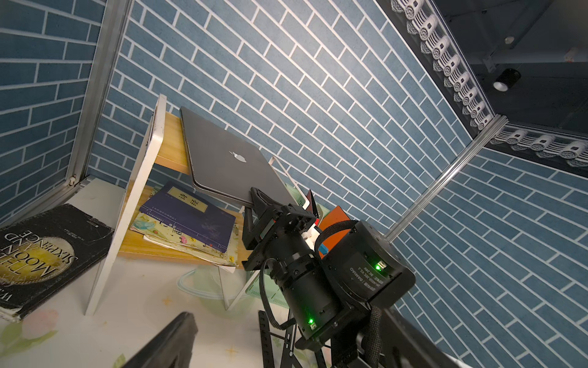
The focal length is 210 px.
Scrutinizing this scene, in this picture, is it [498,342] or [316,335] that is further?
[498,342]

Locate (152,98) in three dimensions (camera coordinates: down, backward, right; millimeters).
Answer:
(-255, -572, -374)

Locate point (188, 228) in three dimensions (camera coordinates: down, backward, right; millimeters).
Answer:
(61, -425, -204)

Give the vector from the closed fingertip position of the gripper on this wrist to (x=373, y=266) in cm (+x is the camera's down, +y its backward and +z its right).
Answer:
(-0.1, -6.1, 6.5)

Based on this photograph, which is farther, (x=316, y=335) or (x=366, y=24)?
(x=366, y=24)

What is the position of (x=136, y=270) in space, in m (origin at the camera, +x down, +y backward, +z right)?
(0.163, -0.490, -0.358)

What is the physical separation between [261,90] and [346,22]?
288 millimetres

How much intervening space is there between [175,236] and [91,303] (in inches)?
6.84

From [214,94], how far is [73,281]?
512 mm

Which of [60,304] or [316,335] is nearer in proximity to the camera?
[316,335]

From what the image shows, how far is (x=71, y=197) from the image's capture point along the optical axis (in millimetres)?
546

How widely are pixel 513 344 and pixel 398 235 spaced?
47.7cm

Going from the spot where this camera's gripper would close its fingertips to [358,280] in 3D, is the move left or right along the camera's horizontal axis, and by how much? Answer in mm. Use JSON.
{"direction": "right", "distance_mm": 55}

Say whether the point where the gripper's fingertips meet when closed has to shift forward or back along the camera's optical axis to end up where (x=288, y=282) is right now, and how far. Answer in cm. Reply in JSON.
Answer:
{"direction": "forward", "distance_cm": 9.8}

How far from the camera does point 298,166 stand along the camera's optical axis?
761mm

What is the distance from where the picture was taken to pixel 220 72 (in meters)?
0.57

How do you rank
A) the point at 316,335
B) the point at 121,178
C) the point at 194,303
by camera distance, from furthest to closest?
the point at 121,178, the point at 194,303, the point at 316,335

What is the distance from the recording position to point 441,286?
78.5 cm

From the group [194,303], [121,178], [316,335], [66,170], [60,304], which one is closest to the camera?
[316,335]

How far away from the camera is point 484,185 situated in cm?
79.1

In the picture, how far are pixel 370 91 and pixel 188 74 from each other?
55.6 cm

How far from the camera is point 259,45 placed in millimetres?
553

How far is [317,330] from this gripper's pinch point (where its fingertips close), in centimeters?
9.1

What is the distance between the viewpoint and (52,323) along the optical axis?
13.64 inches

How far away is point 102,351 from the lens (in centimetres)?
35.6

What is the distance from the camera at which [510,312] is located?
0.62m

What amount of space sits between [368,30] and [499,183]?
27.47 inches
